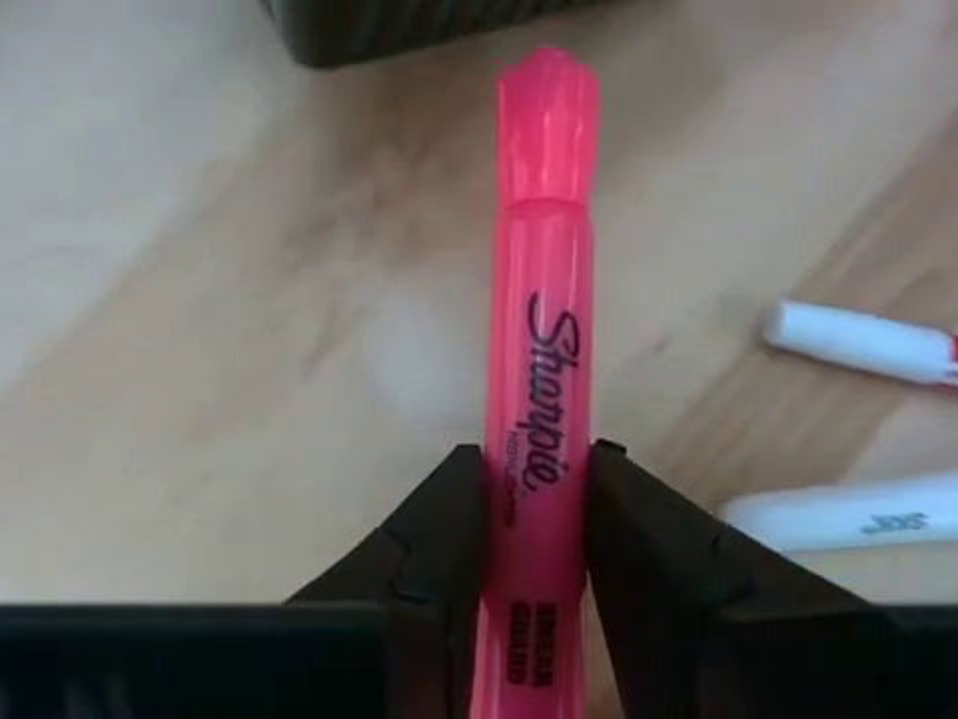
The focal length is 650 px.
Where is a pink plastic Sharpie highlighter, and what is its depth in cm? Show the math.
Pixel: (527, 676)
Edge pixels: (489, 382), (589, 385)
Span in the image = sqrt((589 - 489)^2 + (385 - 382)^2) = 100 px
Real span: about 1.5 cm
Depth = focal length * real span / span in the image = 650 * 1.5 / 100 = 9.8 cm
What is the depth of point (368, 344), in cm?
12.3
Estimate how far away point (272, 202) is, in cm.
12.7
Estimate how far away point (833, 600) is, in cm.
5.9
